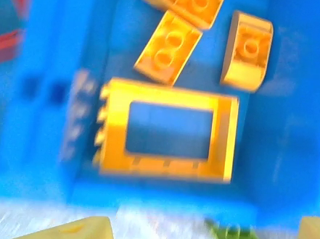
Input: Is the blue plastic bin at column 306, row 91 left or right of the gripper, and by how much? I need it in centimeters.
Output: 6.6 to the right
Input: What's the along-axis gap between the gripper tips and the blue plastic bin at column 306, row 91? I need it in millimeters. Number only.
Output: 108
